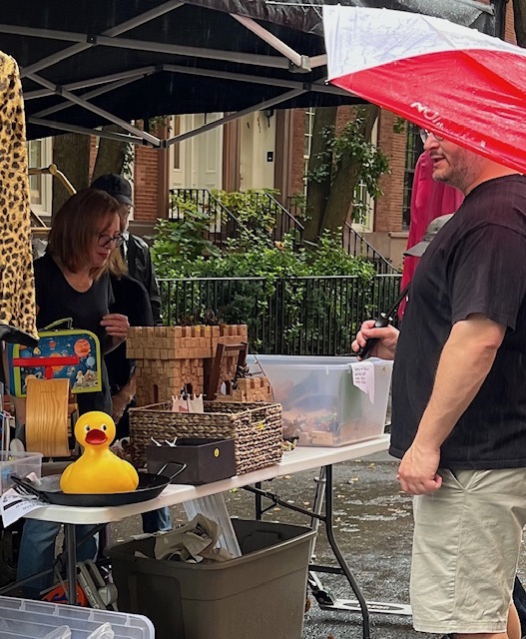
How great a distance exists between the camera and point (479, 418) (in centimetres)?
338

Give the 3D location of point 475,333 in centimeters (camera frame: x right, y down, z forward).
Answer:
(64, 4, 323)

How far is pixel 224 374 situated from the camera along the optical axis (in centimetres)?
439

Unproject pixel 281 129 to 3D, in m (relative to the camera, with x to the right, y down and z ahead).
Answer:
(0.39, -3.86, 21.92)

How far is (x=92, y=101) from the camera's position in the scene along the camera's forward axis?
7230 millimetres

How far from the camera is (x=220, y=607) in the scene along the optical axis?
4.14m

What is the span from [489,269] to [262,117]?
1915 centimetres

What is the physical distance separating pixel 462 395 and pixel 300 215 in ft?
54.9

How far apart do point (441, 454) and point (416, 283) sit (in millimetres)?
558

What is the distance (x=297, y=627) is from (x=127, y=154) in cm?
889

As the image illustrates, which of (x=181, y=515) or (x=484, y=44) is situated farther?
(x=181, y=515)

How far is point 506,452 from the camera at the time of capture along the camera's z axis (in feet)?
11.0

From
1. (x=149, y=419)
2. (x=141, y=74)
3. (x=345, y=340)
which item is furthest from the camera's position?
(x=345, y=340)

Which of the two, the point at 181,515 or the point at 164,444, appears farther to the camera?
the point at 181,515

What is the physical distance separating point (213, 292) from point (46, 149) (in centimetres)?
581

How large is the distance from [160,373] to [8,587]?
1018 millimetres

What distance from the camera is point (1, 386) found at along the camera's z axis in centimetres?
402

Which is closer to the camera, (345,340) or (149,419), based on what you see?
(149,419)

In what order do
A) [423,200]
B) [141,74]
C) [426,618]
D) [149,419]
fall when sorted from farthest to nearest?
[141,74] > [423,200] > [149,419] > [426,618]

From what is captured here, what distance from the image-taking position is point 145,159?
18.7 m

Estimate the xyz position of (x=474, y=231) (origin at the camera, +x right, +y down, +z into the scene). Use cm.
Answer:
(65, -27, 331)

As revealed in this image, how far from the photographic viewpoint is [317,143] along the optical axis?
17.6m

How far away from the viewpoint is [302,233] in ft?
59.7
